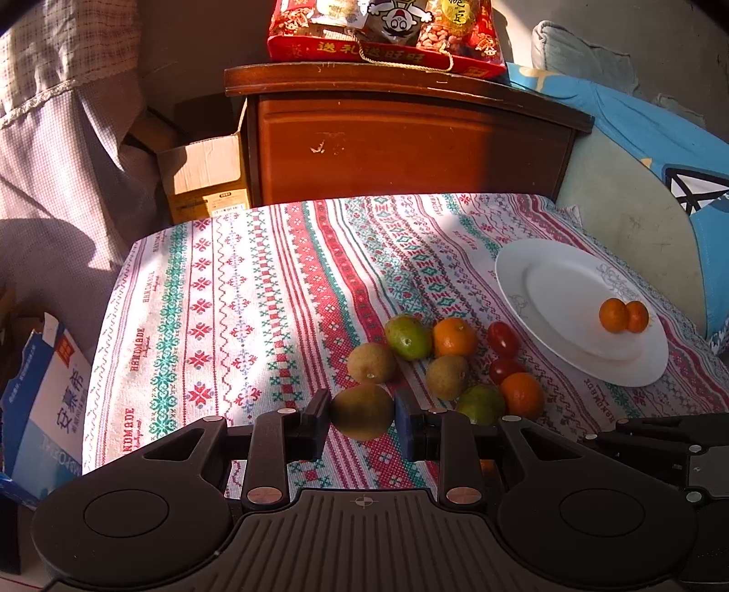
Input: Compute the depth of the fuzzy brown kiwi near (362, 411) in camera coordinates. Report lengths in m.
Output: 0.134 metres
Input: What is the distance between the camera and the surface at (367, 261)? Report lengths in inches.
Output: 12.0 inches
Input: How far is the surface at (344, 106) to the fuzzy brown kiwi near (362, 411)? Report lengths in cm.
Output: 31.2 centimetres
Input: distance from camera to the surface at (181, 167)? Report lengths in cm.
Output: 40.3 centimetres
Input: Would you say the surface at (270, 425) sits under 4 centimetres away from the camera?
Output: nope
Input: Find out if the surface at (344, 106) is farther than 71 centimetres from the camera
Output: nope
